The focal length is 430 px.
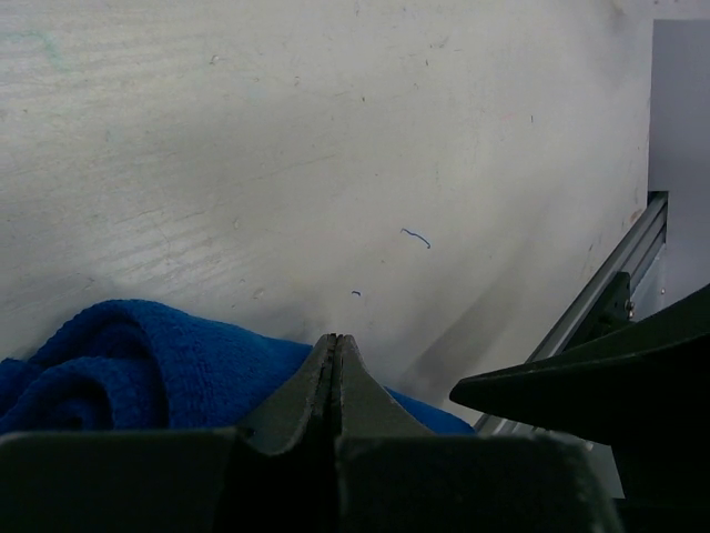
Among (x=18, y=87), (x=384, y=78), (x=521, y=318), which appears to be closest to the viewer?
(x=18, y=87)

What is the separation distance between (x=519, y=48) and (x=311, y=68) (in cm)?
16.2

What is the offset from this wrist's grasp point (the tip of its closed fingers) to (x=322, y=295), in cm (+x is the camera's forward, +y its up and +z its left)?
(1.8, 1.5, 0.7)

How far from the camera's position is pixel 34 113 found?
0.319 ft

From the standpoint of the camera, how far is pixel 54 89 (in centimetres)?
9.9

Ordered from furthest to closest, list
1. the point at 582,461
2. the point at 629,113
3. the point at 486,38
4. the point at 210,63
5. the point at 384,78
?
the point at 629,113
the point at 486,38
the point at 384,78
the point at 210,63
the point at 582,461

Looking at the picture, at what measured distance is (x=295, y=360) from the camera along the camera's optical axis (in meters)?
0.127

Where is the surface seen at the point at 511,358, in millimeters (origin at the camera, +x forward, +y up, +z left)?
(295, -60, -103)

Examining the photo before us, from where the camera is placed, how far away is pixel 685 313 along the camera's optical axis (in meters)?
0.158

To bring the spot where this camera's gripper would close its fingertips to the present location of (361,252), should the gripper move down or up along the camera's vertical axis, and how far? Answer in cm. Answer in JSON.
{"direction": "up", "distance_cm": 3.2}

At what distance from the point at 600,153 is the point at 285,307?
346mm

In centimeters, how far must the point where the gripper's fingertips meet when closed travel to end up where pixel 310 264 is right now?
3.1

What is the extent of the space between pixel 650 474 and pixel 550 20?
0.868 ft

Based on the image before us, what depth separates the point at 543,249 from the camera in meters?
0.310

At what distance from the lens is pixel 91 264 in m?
0.109

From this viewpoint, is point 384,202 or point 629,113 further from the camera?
point 629,113

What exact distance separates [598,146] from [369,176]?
0.944 feet

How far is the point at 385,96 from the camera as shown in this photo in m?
0.177

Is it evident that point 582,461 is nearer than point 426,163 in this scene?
Yes

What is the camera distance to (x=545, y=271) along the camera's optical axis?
31.9 cm

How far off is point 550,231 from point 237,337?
0.885 ft

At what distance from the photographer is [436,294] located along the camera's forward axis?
0.724 ft

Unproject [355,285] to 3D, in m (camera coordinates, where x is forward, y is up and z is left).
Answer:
(0.178, -0.006, 0.003)

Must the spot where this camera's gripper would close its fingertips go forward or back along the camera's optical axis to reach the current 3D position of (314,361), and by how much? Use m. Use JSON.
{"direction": "back", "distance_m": 0.033}

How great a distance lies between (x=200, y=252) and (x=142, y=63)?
5.2 centimetres

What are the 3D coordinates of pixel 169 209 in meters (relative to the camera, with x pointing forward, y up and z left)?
(0.121, 0.017, 0.054)

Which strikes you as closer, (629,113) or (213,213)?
(213,213)
